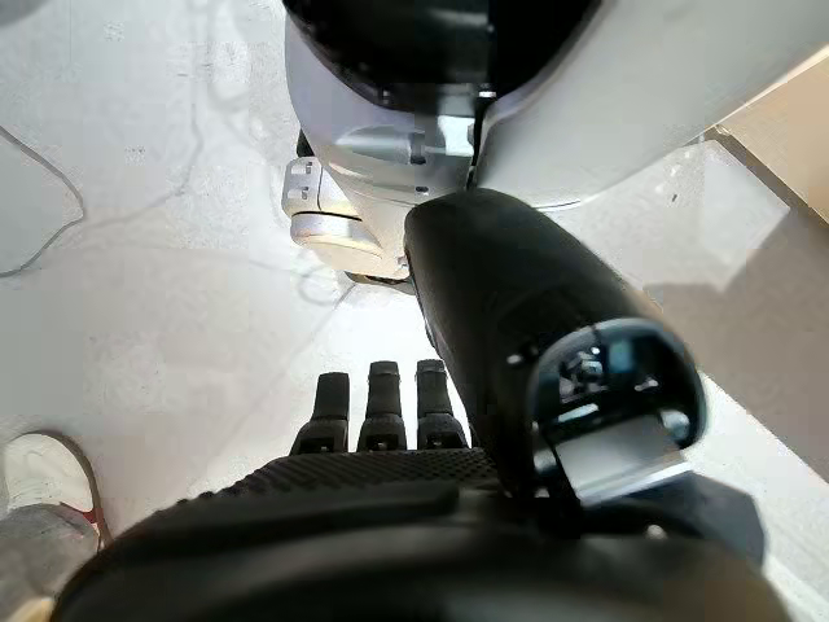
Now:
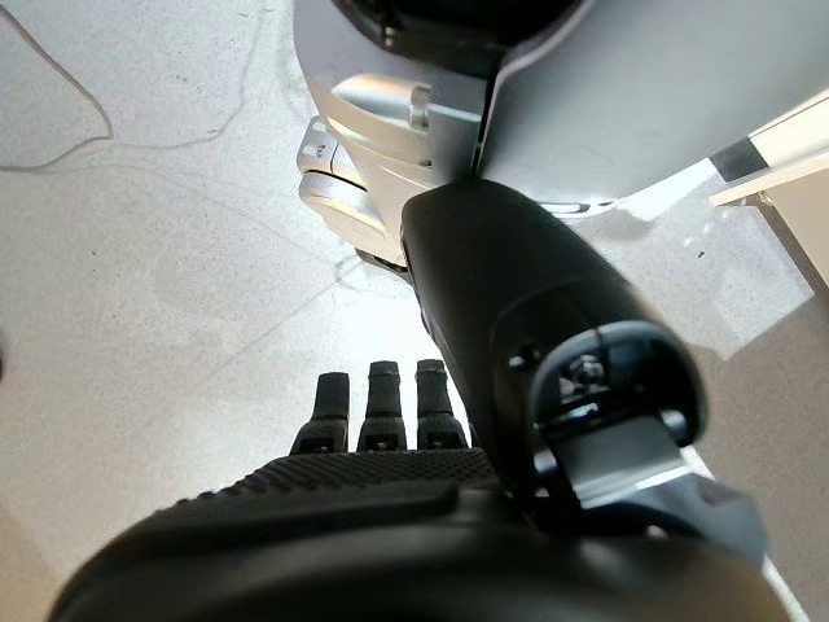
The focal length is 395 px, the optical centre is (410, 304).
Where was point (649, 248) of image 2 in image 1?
[624, 203]
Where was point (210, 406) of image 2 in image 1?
[242, 458]
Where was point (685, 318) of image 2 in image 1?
[674, 261]
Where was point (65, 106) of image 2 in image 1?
[31, 203]
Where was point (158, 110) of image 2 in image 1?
[123, 186]
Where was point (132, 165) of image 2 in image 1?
[110, 244]
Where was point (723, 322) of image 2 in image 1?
[711, 256]
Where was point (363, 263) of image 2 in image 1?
[355, 285]
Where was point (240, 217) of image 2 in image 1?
[226, 268]
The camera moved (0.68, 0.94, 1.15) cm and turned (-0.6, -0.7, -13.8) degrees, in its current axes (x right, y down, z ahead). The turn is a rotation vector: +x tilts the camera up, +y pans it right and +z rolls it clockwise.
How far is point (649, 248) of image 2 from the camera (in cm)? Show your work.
Match in image 1: (624, 203)
Lens distortion: small
With the camera's turn undone = (624, 203) rotated by (0.6, 0.7, 13.8) degrees = (649, 253)
Shift in y = 253 − 248 = 5 px, too small to triangulate
Depth ≈ 76.3 cm
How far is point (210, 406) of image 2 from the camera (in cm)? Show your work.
Match in image 1: (242, 458)
Lens distortion: small
With the camera's turn undone = (242, 458) rotated by (0.6, 0.7, 13.8) degrees = (217, 409)
Shift in x = 217 − 210 = 7 px, too small to triangulate
Depth ≈ 72.7 cm
